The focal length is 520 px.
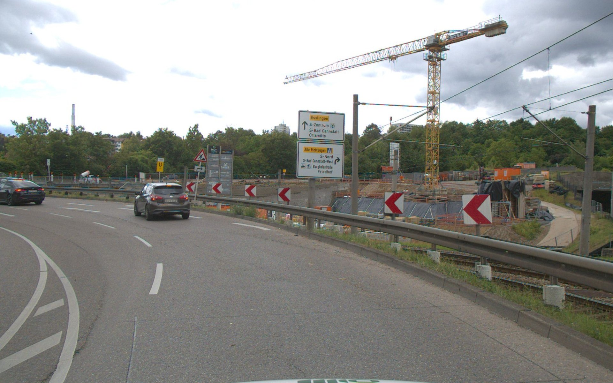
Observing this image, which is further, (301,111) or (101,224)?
(101,224)

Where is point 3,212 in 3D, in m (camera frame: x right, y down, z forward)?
(-16.07, 1.20, 26.92)

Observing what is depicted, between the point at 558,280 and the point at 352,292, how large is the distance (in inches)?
110

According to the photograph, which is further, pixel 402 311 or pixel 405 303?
pixel 405 303

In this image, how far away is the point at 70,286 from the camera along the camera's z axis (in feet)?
26.5

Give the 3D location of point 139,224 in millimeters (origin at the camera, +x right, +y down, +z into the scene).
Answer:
(-6896, 1361, 20611)

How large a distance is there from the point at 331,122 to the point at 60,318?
13.6 metres

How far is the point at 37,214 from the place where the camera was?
25705 millimetres

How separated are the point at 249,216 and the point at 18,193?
17485mm

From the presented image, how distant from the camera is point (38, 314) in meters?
6.37

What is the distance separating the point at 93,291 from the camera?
765 cm

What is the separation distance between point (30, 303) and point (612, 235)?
44212 millimetres

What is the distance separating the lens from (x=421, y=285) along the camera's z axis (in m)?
7.95

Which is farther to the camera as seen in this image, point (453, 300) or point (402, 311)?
point (453, 300)

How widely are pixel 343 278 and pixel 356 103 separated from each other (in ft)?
36.5

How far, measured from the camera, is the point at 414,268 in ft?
29.9

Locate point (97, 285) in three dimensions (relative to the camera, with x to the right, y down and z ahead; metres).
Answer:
(-3.44, 1.48, 8.27)

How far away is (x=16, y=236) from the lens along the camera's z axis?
52.8ft

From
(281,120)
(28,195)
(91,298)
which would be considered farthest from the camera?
(28,195)

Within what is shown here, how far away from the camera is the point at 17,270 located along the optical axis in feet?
32.0

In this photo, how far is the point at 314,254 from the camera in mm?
11610

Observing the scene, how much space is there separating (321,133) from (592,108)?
36.7 ft

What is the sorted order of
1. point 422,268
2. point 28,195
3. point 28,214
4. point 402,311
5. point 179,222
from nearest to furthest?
point 402,311
point 422,268
point 179,222
point 28,214
point 28,195
